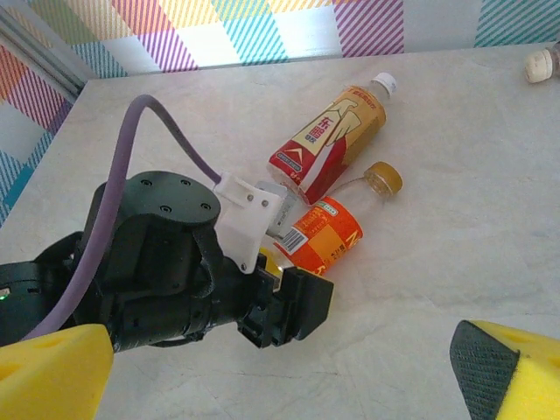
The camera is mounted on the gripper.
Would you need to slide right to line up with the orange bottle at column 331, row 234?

Yes.

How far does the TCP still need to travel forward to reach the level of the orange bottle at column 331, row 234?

22cm more.

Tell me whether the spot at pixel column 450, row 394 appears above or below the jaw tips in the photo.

The spot at pixel column 450, row 394 appears below the jaw tips in the photo.

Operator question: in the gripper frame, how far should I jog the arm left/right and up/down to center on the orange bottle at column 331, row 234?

Move the gripper 5cm to the right and 10cm down.

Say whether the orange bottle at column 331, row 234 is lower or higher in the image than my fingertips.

The orange bottle at column 331, row 234 is higher in the image.

